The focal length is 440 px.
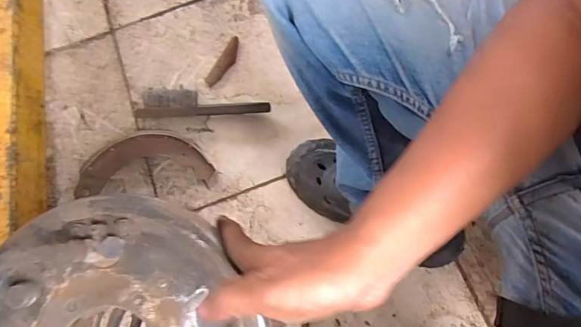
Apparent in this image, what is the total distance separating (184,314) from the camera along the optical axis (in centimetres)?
36.5

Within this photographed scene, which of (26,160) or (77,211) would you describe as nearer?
(77,211)

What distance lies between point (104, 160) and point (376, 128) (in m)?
0.464

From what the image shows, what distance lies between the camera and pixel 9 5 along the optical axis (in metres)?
0.659

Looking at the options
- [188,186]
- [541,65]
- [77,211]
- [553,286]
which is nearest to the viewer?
[541,65]

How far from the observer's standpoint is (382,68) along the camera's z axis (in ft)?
1.232

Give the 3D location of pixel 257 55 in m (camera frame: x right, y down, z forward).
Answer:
(-0.060, -0.196, 0.802)

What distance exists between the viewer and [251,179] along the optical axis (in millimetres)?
724

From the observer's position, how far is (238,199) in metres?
0.717

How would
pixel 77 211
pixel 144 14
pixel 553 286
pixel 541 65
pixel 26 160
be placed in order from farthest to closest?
1. pixel 144 14
2. pixel 26 160
3. pixel 77 211
4. pixel 553 286
5. pixel 541 65

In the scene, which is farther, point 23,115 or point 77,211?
point 23,115

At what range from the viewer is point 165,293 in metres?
0.369

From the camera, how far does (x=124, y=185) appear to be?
737 mm

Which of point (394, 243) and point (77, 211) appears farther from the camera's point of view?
point (77, 211)

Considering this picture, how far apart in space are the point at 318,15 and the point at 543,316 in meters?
0.299

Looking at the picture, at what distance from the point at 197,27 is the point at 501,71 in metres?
0.670

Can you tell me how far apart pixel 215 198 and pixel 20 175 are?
271mm

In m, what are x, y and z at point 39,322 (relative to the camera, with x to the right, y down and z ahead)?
(-0.208, 0.132, 0.374)

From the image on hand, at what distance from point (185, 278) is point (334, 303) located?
152 millimetres

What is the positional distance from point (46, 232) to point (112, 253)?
0.204 ft

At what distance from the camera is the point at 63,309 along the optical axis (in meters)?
0.373

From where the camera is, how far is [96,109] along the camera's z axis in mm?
789

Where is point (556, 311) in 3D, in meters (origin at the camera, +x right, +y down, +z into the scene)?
(0.192, 0.107, 0.314)
